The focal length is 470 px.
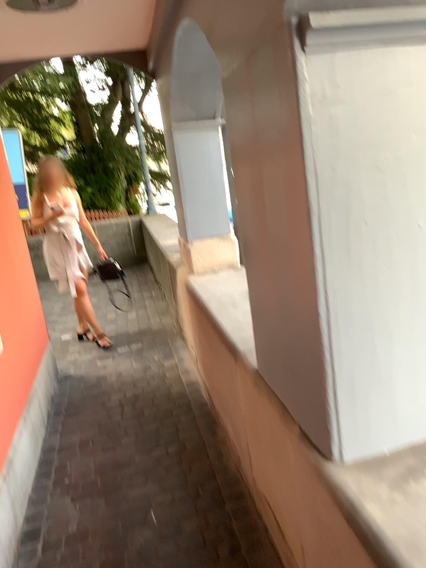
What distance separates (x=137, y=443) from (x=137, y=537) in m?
0.67

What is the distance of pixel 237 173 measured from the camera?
1402mm

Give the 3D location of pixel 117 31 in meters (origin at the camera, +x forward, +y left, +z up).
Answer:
(2.69, 0.55, 1.43)

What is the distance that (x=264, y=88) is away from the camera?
1.06 meters

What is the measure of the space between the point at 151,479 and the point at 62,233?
233cm

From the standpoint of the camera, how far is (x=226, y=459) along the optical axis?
234cm

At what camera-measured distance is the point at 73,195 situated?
405cm

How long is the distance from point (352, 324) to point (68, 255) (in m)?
3.26

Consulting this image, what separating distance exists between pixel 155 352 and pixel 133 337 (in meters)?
0.49

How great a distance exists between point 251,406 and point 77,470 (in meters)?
1.20

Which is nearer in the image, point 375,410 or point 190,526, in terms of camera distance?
point 375,410

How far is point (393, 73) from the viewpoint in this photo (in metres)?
0.92

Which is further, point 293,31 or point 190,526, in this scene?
point 190,526

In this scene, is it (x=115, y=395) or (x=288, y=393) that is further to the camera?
(x=115, y=395)

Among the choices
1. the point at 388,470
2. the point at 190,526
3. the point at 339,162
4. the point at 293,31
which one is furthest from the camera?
the point at 190,526

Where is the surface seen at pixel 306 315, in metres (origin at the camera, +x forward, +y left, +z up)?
(1.08, -0.21, -0.07)

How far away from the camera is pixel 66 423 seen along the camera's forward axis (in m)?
2.86

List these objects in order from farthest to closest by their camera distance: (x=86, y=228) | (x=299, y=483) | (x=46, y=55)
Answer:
(x=86, y=228), (x=46, y=55), (x=299, y=483)

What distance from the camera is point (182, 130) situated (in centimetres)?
295

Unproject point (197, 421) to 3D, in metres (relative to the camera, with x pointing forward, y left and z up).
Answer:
(2.70, 0.09, -0.79)

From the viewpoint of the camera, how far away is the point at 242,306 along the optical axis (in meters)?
2.22

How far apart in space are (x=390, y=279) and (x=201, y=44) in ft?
5.83

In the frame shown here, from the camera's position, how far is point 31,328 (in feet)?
9.27
